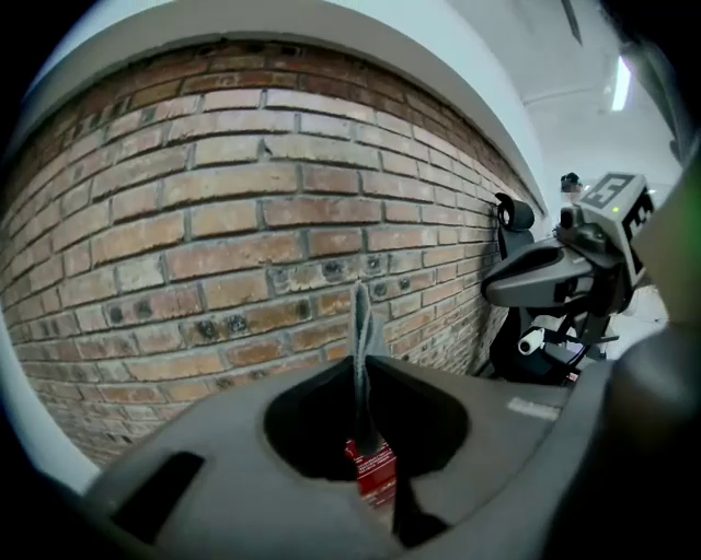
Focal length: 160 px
In this image, the depth of the spot at (x=392, y=229) is roughly 36.3 centimeters.
Measured from the camera, the spot at (x=296, y=248) is 27.7 centimeters away.
The spot at (x=311, y=214) appears at a camera distance of 27.9 centimeters.
Looking through the camera, the spot at (x=233, y=283) is about 23.8 centimeters away.
Depth comparison of the spot at (x=458, y=280) and the spot at (x=271, y=290): the farther is the spot at (x=458, y=280).
